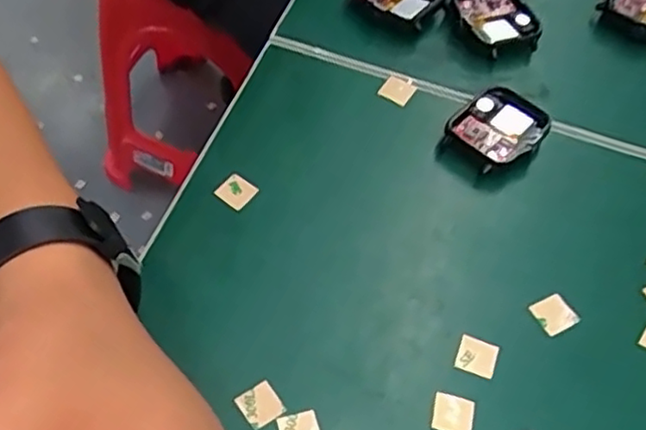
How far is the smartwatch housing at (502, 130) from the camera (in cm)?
31.6
